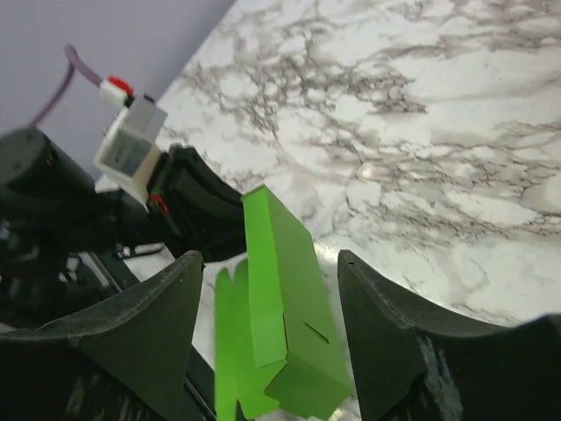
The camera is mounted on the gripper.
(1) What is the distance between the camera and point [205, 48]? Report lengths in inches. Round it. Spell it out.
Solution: Twenty-nine inches
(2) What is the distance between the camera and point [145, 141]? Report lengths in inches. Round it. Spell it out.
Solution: Nine inches
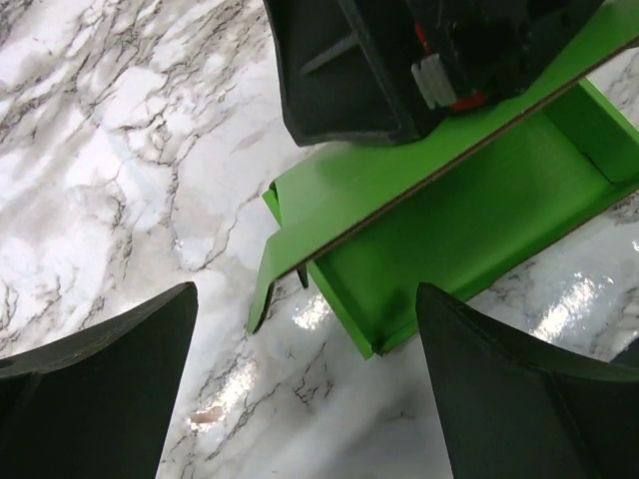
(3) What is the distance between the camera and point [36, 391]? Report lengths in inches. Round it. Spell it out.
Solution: Three inches
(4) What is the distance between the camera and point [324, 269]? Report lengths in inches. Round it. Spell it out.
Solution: Seven inches
